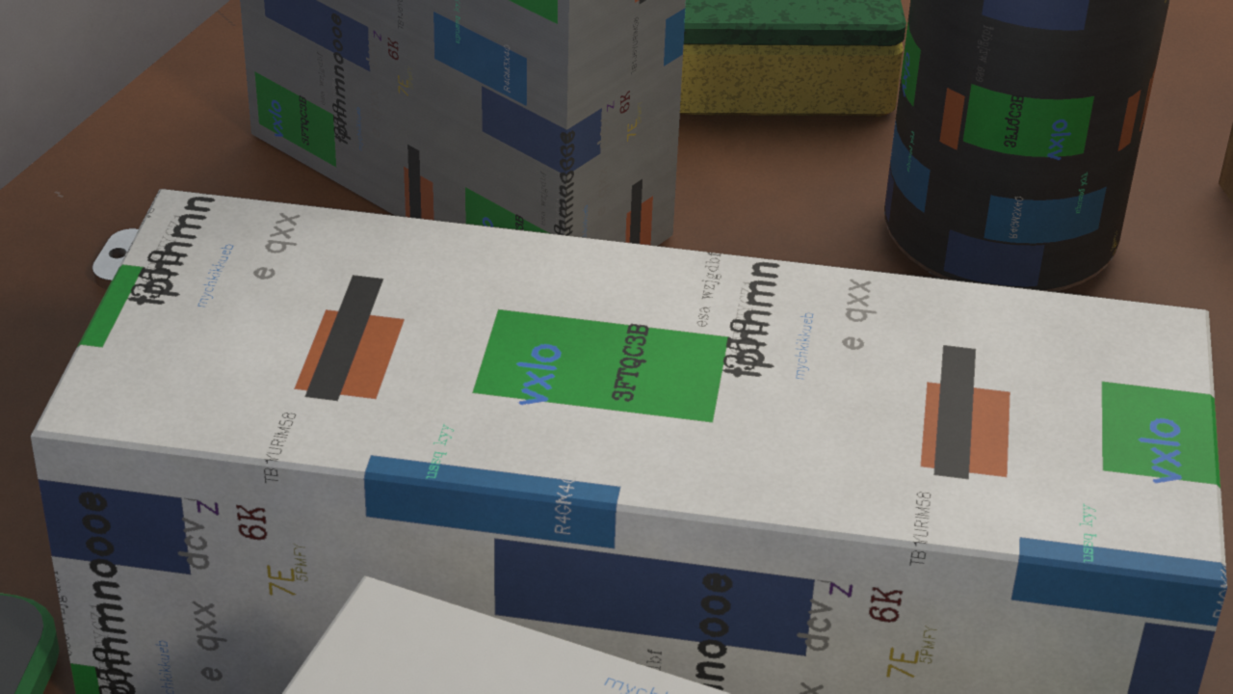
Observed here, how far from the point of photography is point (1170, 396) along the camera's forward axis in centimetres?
39.1

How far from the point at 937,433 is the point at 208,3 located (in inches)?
35.69

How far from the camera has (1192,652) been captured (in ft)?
1.206

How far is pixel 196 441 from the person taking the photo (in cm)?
37.6

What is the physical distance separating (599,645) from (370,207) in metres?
0.176

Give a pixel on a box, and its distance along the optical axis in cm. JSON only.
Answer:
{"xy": [625, 461], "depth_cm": 37.5}

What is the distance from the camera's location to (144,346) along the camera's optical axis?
394 millimetres

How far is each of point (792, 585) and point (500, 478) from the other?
4.9cm

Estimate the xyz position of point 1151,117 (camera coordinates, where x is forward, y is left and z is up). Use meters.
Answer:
(0.572, -0.131, 0.056)

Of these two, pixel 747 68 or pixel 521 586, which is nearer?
pixel 521 586

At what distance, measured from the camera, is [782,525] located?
1.197 feet

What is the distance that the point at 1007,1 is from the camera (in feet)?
1.528

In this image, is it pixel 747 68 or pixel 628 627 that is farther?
pixel 747 68

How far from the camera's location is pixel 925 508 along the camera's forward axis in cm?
36.9

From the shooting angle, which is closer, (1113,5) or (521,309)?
(521,309)

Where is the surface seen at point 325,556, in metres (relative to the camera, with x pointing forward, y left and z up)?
(0.384, 0.048, -0.034)

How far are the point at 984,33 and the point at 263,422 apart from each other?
17.8 centimetres

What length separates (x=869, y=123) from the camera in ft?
1.858
